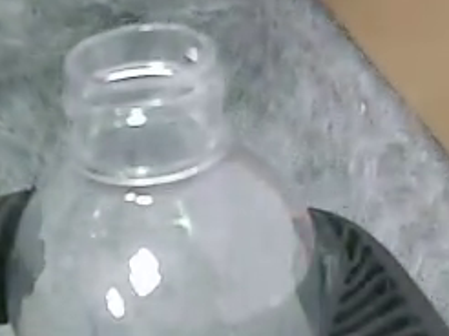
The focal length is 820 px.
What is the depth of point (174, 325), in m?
0.11
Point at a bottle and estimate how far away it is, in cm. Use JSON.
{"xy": [165, 282], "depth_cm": 11.3}
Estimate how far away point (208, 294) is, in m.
0.11
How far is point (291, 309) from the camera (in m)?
0.12
